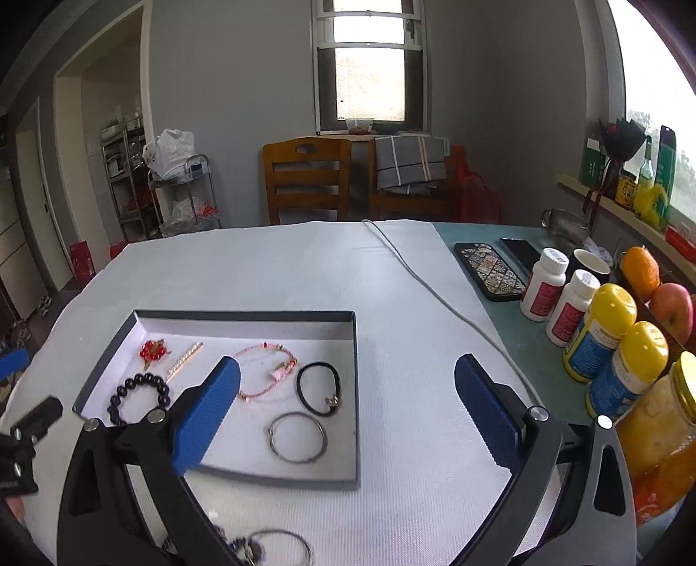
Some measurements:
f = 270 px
how about the white desk @ (304, 269), is it farther than 70 cm from the camera
Write 1 for yes and 0 for no. Answer: 0
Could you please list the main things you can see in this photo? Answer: There is a table with a shallow box of bracelets, a cable, a phone, several bottles, some fruit, wooden chairs, a metal rack and a window.
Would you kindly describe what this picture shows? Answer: A robot gripper is positioned over a white-covered table with a shallow open box of bracelets and other jewellery, with bottles and fruit along the right side and chairs by a window in the background.
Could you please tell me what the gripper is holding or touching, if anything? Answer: It doesn't appear to be holding anything.
Measure the spot at pixel (399, 89) to the spot at pixel (167, 178), straight line. Answer: Roughly 116.0 cm.
Straight-line distance, the white desk @ (304, 269) to the spot at pixel (229, 317)? Answer: Roughly 16.5 cm.
